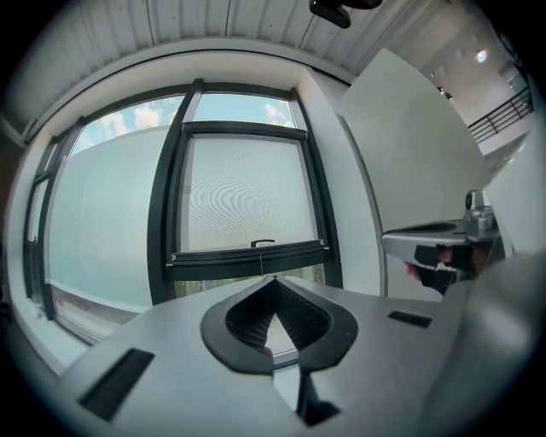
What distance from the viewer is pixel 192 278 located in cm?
50.4

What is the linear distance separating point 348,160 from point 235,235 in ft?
2.325

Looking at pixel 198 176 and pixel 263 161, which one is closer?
pixel 198 176

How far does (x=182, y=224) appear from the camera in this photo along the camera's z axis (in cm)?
60.1

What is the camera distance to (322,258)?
2.279ft

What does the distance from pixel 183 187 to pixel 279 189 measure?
22.52 inches

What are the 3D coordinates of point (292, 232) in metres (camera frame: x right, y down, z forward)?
(0.106, 0.097, 0.757)

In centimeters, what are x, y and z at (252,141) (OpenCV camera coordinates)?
(-15.2, -53.4, 83.4)

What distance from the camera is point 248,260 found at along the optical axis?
0.588 meters

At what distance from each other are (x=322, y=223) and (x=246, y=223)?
17.05 inches

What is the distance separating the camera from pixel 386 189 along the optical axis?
0.394 meters

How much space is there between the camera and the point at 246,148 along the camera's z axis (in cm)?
80.7

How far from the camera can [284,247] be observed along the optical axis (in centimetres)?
66.0

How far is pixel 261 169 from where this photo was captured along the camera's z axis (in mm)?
799

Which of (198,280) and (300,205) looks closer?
(198,280)

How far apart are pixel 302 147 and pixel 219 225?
76.6 centimetres

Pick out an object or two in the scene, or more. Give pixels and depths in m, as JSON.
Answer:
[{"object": "screen", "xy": [242, 201], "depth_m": 0.721}]

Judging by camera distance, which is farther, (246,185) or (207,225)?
(246,185)
